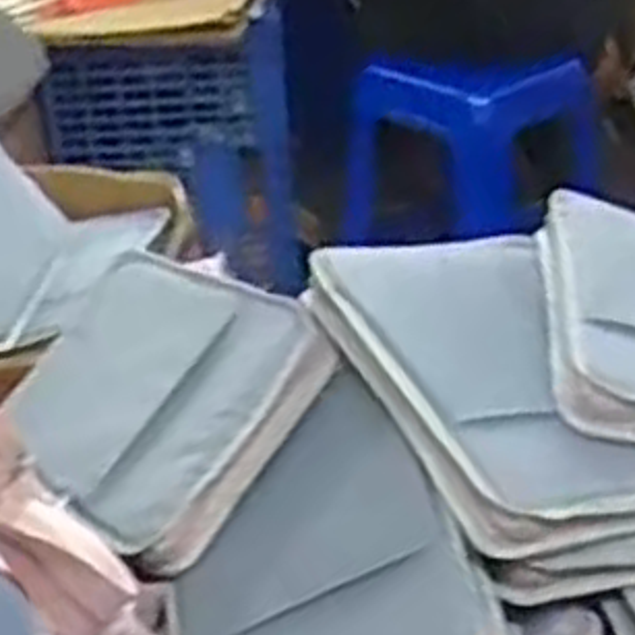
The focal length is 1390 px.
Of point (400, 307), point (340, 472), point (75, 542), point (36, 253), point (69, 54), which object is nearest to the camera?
point (75, 542)

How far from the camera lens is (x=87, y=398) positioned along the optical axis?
1104 mm

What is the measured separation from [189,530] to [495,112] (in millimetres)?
1615

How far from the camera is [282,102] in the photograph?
248.2 centimetres

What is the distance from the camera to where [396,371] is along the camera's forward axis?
953mm

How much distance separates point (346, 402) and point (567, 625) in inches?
8.56

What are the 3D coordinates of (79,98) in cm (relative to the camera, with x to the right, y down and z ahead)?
(-41.0, -37.6, 242.2)

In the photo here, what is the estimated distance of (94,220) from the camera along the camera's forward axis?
156.3cm

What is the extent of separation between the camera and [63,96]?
2.40 m

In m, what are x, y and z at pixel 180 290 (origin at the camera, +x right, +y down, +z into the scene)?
(-0.110, -0.021, 1.121)

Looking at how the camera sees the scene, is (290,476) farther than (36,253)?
No

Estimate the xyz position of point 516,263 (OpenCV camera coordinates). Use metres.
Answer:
(0.151, -0.040, 1.067)

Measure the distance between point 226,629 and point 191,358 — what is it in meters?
0.21

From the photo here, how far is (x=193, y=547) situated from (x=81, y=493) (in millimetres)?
113

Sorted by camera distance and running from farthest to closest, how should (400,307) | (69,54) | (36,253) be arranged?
(69,54) > (36,253) > (400,307)

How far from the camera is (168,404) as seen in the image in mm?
1033

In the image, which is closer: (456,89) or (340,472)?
(340,472)

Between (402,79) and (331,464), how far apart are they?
1.80m

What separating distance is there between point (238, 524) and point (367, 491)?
0.10m

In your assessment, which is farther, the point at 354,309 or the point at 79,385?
the point at 79,385

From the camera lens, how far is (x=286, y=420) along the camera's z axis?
0.97 m

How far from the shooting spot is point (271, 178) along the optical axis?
2502mm

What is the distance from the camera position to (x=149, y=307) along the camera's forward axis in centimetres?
113.2
